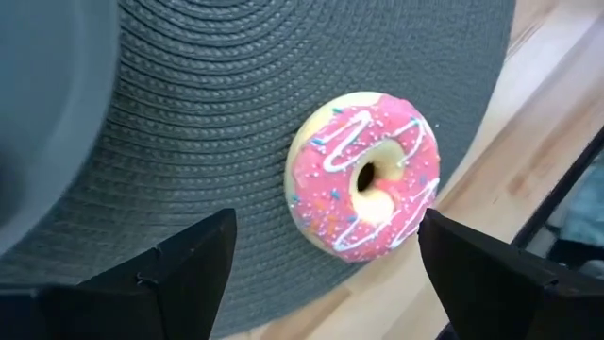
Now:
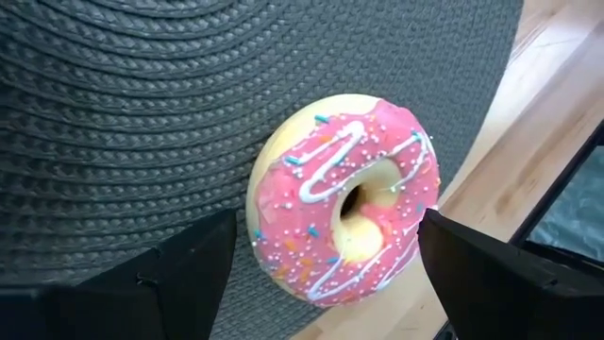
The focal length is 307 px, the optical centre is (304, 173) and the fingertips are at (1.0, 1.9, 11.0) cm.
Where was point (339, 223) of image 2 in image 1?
[356, 190]
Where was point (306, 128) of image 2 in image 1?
[326, 118]
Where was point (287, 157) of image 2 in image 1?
[313, 139]
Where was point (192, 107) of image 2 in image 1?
[243, 107]
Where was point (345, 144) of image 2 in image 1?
[357, 127]
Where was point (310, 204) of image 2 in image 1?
[332, 173]
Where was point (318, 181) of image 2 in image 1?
[337, 156]
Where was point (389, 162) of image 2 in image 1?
[393, 142]
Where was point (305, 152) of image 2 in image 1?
[326, 135]
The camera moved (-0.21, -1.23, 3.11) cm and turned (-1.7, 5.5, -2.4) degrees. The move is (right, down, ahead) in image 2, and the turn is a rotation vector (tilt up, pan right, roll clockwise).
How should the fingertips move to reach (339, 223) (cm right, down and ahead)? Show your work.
Match in image 1: (356, 190)
Lens distortion: small
Without the rotation = (356, 190) rotated by (1.7, -5.5, 2.4) degrees = (325, 182)
Shift in y = 182 - 223 = -41 px
Pixels from centre = 182 - 173 = 9 px
Depth = (focal length * move down - pixels from centre * move ahead) / shift = (307 * (-1.23) - 9 * 3.11) / (-41) = (-377.61 - 27.99) / (-41) = -405.6 / (-41) = 9.9 cm
Right of the camera = (x - centre x) * depth / focal length = (339 - 304) * 9.9 / 307 = 1.1 cm
Down from the camera = (y - centre y) * depth / focal length = (223 - 173) * 9.9 / 307 = 1.6 cm
From the fingertips = (right, down, depth) - fingertips = (1.1, 1.6, 9.9) - (1.0, 1.9, 11.0) = (0.1, -0.3, -1.1) cm
Between the fingers? yes
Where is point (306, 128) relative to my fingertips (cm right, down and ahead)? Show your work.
Match in image 1: (326, 118)
Lens distortion: small
Without the rotation = (326, 118) rotated by (1.7, -5.5, 2.4) degrees = (299, 109)
Shift in y = 109 - 128 = -19 px
Pixels from centre = 109 - 173 = -64 px
Depth = (focal length * move down - pixels from centre * move ahead) / shift = (307 * (-1.23) - (-64) * 3.11) / (-19) = (-377.61 - (-199.04)) / (-19) = -178.57 / (-19) = 9.4 cm
Right of the camera = (x - centre x) * depth / focal length = (306 - 304) * 9.4 / 307 = 0.1 cm
Down from the camera = (y - centre y) * depth / focal length = (128 - 173) * 9.4 / 307 = -1.4 cm
From the fingertips = (right, down, depth) - fingertips = (0.1, -1.4, 9.4) - (1.0, 1.9, 11.0) = (-0.9, -3.3, -1.6) cm
Between the fingers? no
